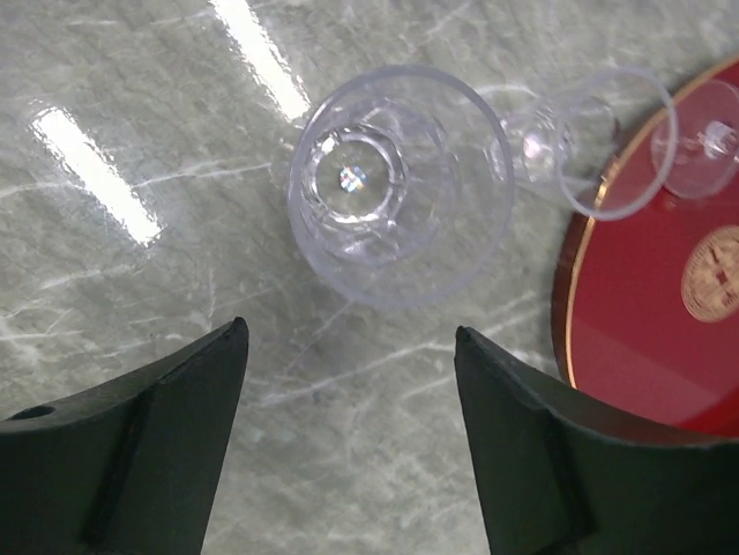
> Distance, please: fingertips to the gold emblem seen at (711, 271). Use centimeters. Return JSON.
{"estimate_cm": 31.1}
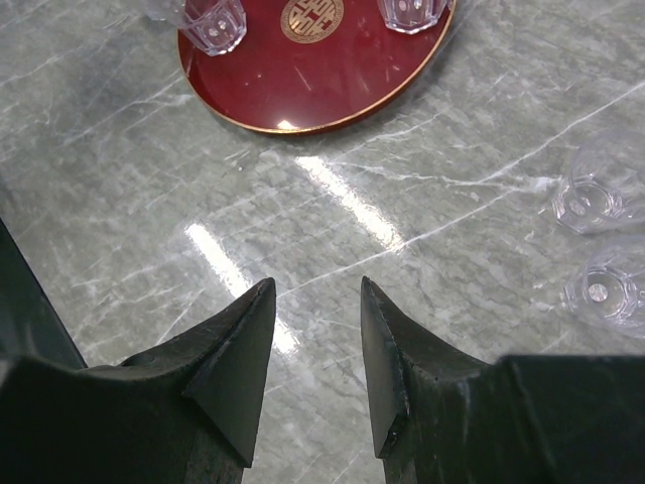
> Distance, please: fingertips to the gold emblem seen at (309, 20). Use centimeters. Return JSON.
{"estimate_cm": 37.6}
